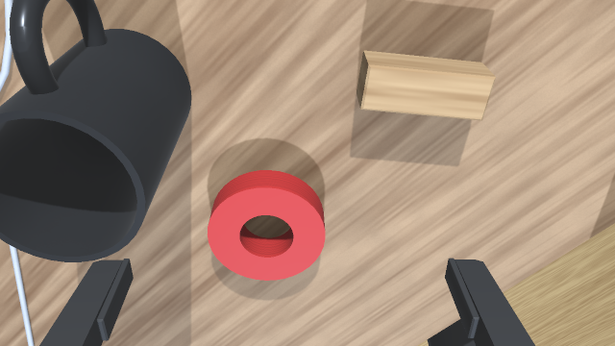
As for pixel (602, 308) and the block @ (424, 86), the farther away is pixel (602, 308).
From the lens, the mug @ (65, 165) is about 24.6 centimetres away.
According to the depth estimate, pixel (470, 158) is 29.6 centimetres from the camera.
